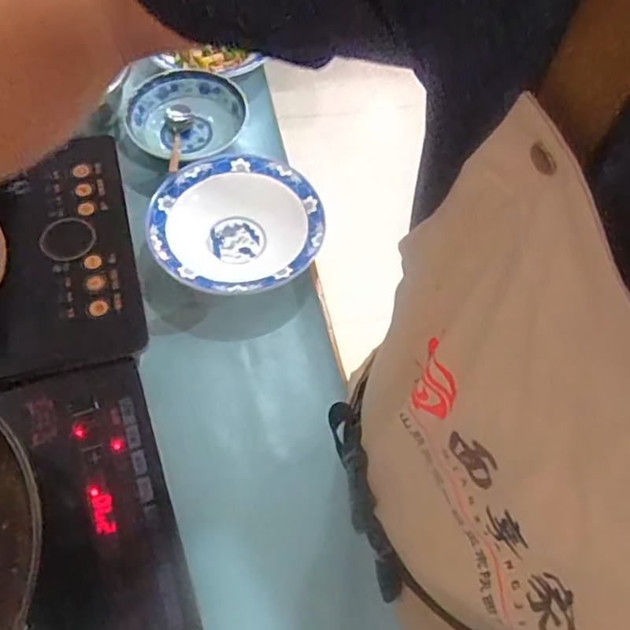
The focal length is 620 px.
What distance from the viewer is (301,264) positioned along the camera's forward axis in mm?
763

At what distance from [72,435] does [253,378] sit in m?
0.21

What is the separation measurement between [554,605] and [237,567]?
40.4 cm

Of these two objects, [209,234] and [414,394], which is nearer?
[414,394]

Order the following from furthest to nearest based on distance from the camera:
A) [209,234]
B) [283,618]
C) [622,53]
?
[209,234]
[283,618]
[622,53]

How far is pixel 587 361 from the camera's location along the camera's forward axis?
0.23 m

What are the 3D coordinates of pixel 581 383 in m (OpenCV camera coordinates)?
(0.104, 0.027, 0.241)

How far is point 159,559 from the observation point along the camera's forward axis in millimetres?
562

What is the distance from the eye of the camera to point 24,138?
11.37 inches

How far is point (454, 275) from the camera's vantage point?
0.30m

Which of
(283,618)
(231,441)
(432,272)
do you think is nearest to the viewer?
(432,272)

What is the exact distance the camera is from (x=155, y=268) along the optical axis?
0.80 meters

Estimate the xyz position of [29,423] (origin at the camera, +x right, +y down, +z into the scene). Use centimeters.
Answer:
(-28.7, 10.9, 62.2)

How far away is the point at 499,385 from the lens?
0.28 metres

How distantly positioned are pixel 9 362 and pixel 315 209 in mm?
408

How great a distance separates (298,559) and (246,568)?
53 millimetres

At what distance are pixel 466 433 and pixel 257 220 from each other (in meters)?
0.57

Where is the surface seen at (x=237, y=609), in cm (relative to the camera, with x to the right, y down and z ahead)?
(-7.6, 28.9, 60.9)

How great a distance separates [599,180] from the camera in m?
0.21

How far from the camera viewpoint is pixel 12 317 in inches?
26.32

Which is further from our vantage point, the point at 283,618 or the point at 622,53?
the point at 283,618

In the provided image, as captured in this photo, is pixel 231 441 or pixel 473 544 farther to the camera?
pixel 231 441

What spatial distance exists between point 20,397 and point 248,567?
0.29m
